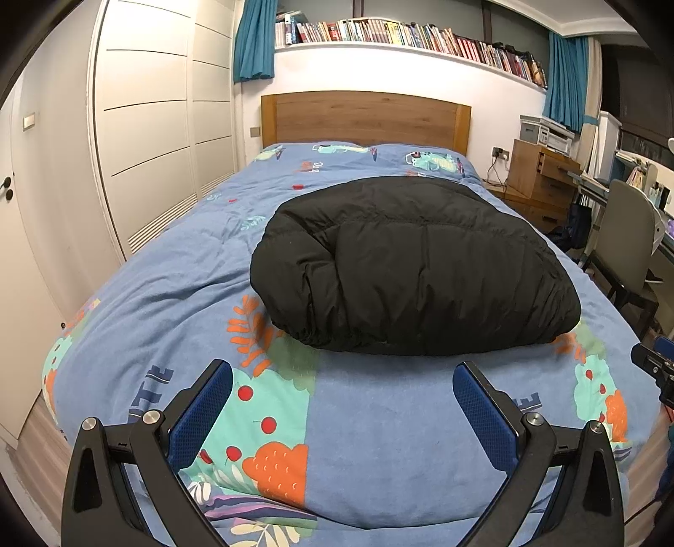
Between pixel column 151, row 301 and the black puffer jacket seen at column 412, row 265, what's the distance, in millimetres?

442 millimetres.

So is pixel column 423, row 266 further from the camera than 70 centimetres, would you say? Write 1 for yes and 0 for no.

0

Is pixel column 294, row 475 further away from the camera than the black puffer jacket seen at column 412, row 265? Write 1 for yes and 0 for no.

0

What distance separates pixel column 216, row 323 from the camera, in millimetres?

378 millimetres.

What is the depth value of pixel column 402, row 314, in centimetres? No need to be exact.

29 centimetres.

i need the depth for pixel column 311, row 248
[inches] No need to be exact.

13 inches.

